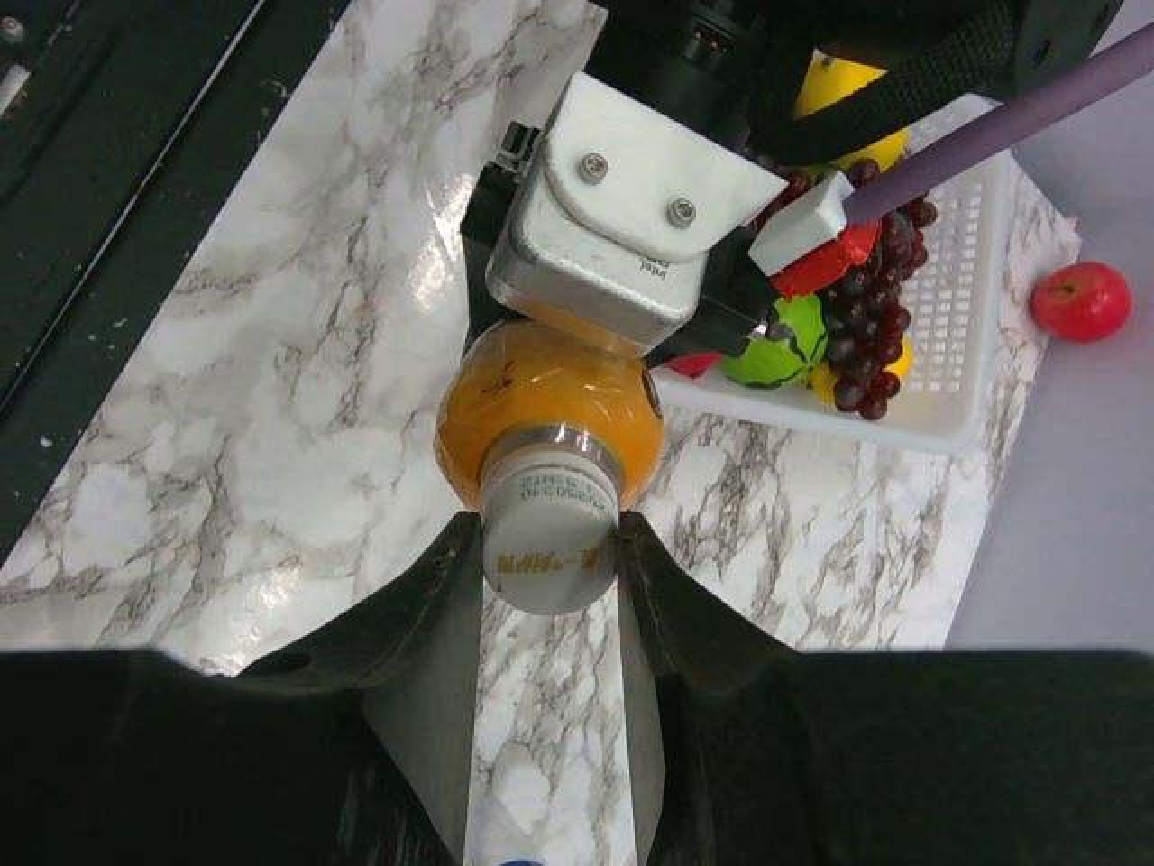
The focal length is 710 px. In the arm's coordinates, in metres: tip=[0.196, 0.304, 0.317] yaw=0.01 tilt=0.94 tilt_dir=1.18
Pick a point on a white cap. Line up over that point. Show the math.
White cap: pixel (550, 509)
Going straight down, the gripper lands at: (552, 530)
Error right in the image ~ -0.005 m
Error up in the image ~ 0.006 m
Image right, in the arm's axes = (cos(yaw), sin(yaw)) = (cos(0.01), sin(0.01)) = (1.000, 0.010)
Image up, in the arm's axes = (-sin(yaw), cos(yaw)) = (-0.010, 1.000)
Move = error right * image right + error up * image up = -0.005 * (1.000, 0.010) + 0.006 * (-0.010, 1.000) = (-0.005, 0.006) m
Target = tip + move = (0.196, 0.304) + (-0.005, 0.006) = (0.191, 0.310) m
Distance to move = sqrt((-0.005)**2 + 0.006**2) = 0.008 m
Lined up to begin with (within 0.02 m)? 0.008 < 0.02, so yes
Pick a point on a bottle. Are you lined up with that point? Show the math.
Bottle: pixel (550, 428)
Going straight down, the gripper lands at: (552, 530)
Error right in the image ~ 0.004 m
Error up in the image ~ 0.021 m
Image right, in the arm's axes = (cos(yaw), sin(yaw)) = (cos(0.01), sin(0.01)) = (1.000, 0.010)
Image up, in the arm's axes = (-sin(yaw), cos(yaw)) = (-0.010, 1.000)
Move = error right * image right + error up * image up = 0.004 * (1.000, 0.010) + 0.021 * (-0.010, 1.000) = (0.004, 0.021) m
Target = tip + move = (0.196, 0.304) + (0.004, 0.021) = (0.200, 0.325) m
Distance to move = sqrt(0.004**2 + 0.021**2) = 0.021 m
Lined up (within 0.02 m)? 0.021 >= 0.02, so no
